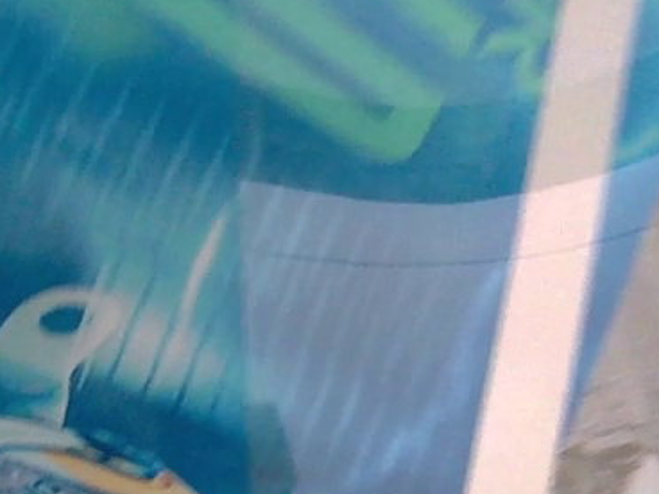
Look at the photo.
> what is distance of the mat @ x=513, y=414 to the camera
175 mm
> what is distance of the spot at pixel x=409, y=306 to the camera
166 mm
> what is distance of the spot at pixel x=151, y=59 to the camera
145 mm
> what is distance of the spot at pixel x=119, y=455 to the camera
135 mm
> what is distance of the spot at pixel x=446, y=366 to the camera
169 mm
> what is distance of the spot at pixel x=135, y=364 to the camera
138 mm
